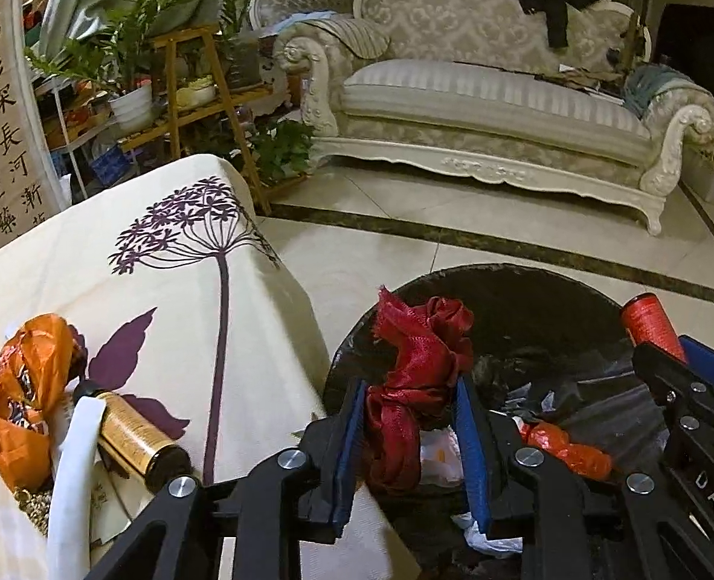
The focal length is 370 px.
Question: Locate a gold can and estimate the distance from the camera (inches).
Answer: (134, 435), 4.5 in

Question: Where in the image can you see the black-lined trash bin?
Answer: (527, 302)

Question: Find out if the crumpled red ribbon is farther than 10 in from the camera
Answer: No

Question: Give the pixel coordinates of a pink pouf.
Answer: I can't see the pink pouf here.

